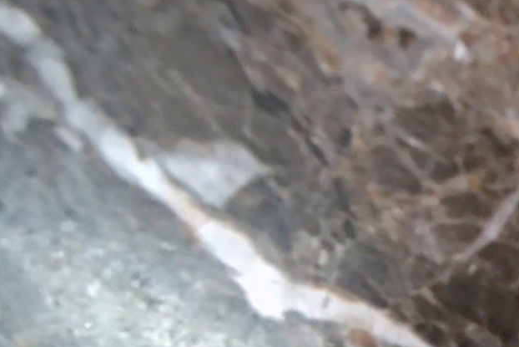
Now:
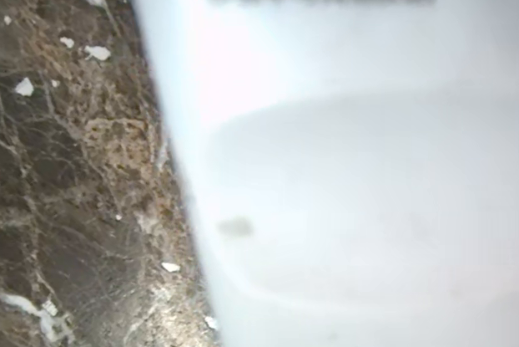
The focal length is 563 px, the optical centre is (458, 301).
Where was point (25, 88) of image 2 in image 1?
out of view
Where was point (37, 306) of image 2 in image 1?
out of view
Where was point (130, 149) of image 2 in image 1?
out of view
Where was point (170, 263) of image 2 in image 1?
out of view
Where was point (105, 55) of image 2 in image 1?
out of view
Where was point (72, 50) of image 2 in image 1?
out of view
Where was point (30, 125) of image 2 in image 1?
out of view
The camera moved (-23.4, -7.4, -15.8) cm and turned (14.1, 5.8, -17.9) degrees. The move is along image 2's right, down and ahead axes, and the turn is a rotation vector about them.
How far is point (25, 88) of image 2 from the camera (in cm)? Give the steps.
Same point in image 1: out of view, so can't triangulate
Depth ≈ 21.5 cm
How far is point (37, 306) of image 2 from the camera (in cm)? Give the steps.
Same point in image 1: out of view, so can't triangulate
Depth ≈ 22.2 cm
